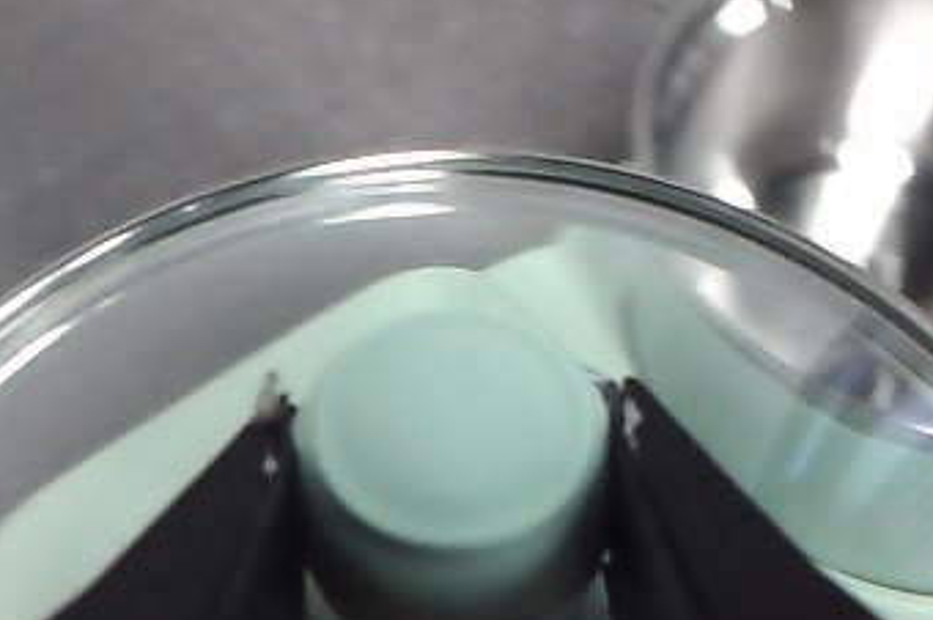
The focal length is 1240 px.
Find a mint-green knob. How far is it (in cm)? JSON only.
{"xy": [448, 434], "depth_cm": 11.1}
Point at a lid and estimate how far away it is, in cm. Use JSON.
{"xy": [64, 418], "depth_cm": 16.8}
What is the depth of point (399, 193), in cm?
19.0
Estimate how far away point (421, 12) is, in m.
0.53
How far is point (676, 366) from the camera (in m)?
0.18
